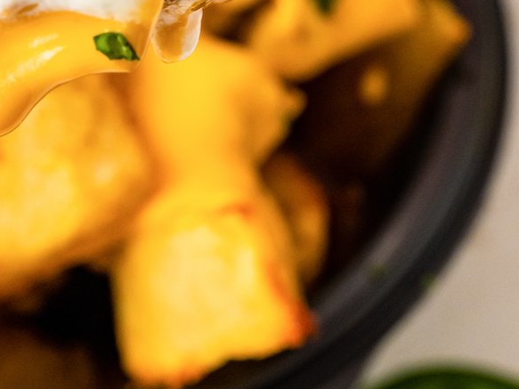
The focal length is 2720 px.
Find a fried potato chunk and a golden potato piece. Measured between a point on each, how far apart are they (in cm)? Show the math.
Fried potato chunk: at (208, 222), depth ≈ 29.2 cm
Golden potato piece: at (4, 188), depth ≈ 29.0 cm
Offset across the image ≈ 2.2 cm
Depth offset = 29.2 − 29.0 = 0.2 cm
Distance = √(offset across the image² + depth offset²) = √(2.2² + 0.2²) = 2.2 cm
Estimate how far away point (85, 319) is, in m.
0.320
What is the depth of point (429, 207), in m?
0.309
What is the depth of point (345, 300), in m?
0.302
